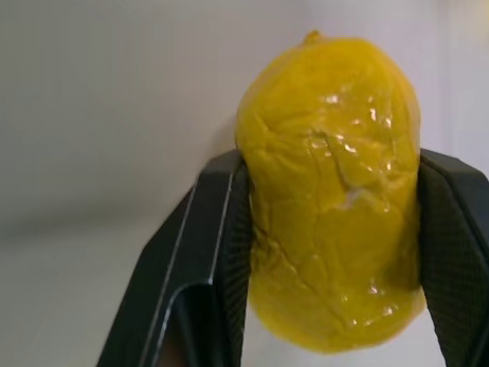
Prompt: What's the span of the yellow lemon along its longest direction?
Response: 63 millimeters.

Prompt: Check whether the width of the yellow lemon is under 68 millimeters. (Y/N)
Response: Y.

